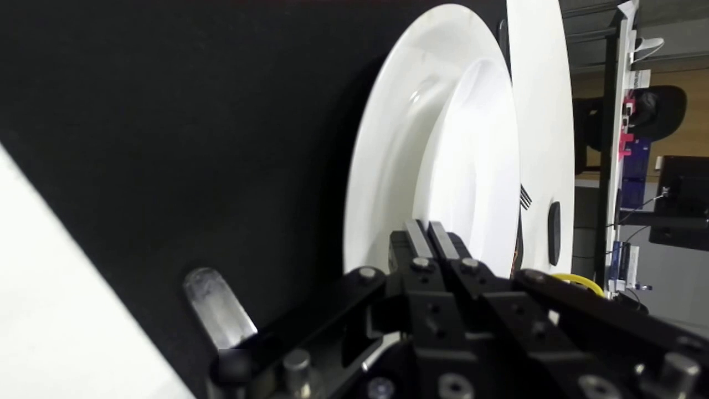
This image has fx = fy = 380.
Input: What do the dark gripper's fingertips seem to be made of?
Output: The silvery-grey tips look like they are made of metal.
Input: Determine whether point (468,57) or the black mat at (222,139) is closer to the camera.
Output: the black mat at (222,139)
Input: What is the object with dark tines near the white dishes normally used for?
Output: It looks like a fork, which is normally used for picking up and eating food.
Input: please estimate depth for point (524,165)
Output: 43.6 centimeters
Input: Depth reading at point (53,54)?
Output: 8.9 centimeters
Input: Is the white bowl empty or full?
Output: It looks empty.
